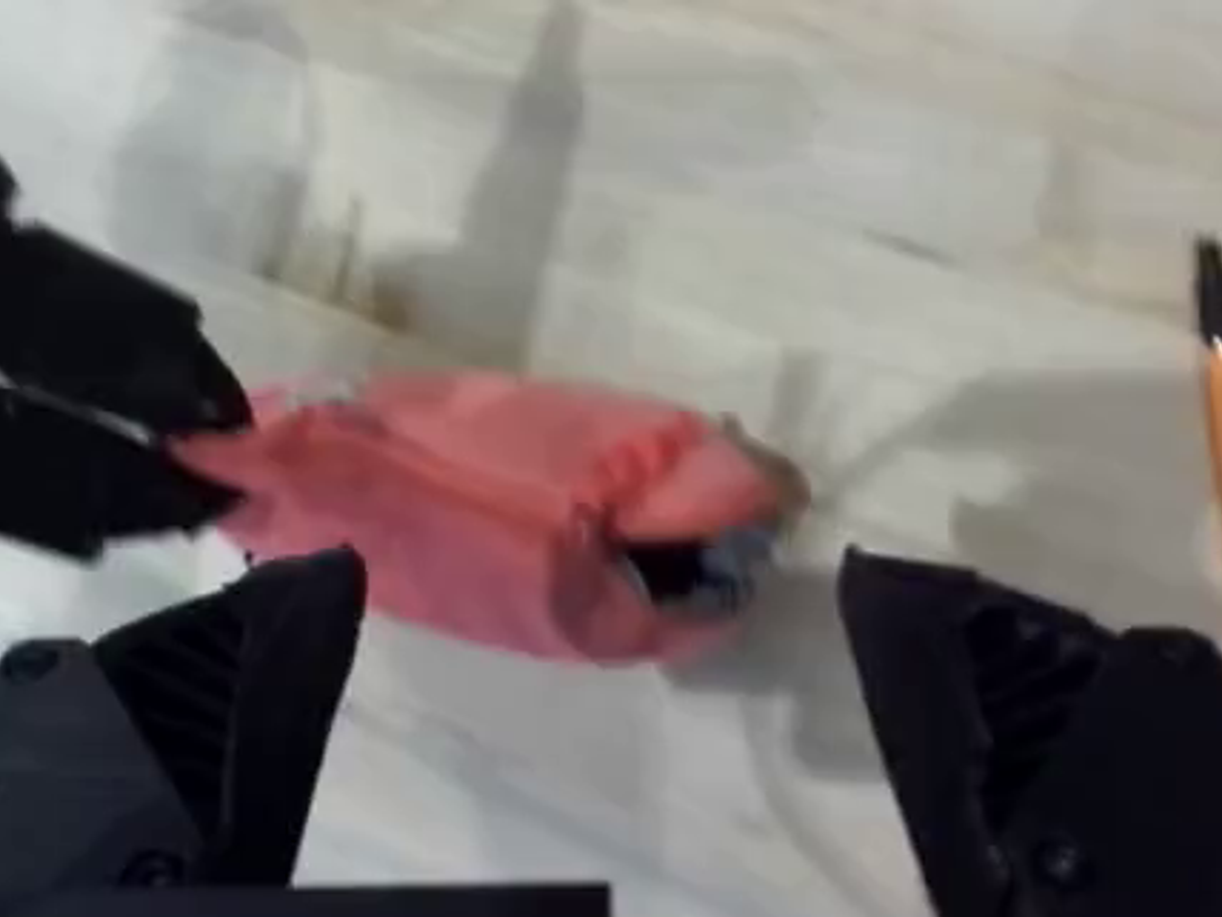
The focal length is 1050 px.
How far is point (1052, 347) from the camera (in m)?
0.34
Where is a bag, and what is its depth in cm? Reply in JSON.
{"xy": [561, 515], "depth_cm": 31.0}
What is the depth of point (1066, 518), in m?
0.34
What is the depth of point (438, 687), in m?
0.42
